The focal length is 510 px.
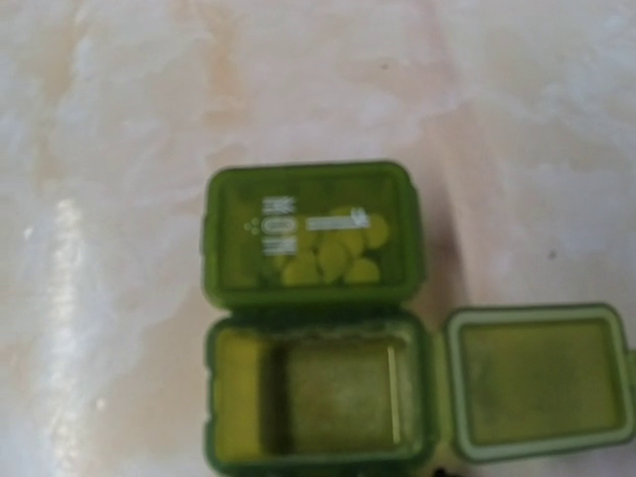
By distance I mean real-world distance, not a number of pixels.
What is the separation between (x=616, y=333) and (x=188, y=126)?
0.377 ft

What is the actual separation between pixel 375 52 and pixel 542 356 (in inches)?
3.65

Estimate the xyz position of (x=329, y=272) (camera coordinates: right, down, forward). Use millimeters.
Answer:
(3, 6, 92)

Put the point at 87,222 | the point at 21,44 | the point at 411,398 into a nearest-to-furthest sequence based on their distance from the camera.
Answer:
1. the point at 411,398
2. the point at 87,222
3. the point at 21,44

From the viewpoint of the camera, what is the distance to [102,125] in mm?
132

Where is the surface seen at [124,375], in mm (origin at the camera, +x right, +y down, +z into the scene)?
(-42, 30, 107)

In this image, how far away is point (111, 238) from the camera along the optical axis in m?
0.119

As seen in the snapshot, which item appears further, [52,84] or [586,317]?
[52,84]

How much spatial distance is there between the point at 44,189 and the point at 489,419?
12.1 centimetres

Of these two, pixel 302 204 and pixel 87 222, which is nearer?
pixel 302 204

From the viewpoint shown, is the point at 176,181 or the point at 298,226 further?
the point at 176,181

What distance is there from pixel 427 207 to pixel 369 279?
3.7cm

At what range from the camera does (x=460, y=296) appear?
0.113 m

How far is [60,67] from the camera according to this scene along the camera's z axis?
140 millimetres

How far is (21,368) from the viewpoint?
0.108 metres

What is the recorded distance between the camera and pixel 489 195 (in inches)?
4.81

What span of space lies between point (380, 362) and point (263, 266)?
28 mm

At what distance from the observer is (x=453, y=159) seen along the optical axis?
0.126 metres

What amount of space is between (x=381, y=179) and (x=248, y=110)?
5.0 centimetres

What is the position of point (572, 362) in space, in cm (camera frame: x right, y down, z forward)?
(5.3, 2.5, 9.6)

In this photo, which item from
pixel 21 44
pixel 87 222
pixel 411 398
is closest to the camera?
pixel 411 398

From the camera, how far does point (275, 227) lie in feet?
0.320

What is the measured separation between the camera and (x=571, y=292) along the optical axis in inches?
4.43
